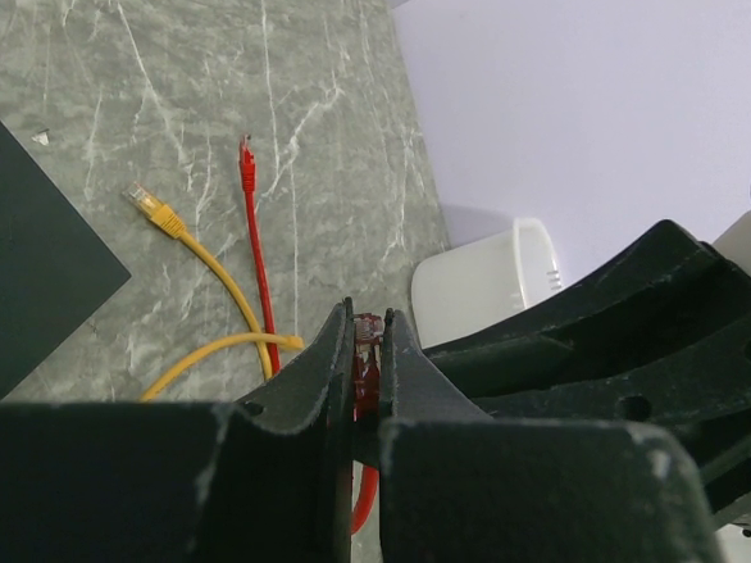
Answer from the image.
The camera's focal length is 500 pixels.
Is the yellow plug at pixel x=156, y=210 less than 43 centimetres from where the fingers end?
Answer:
Yes
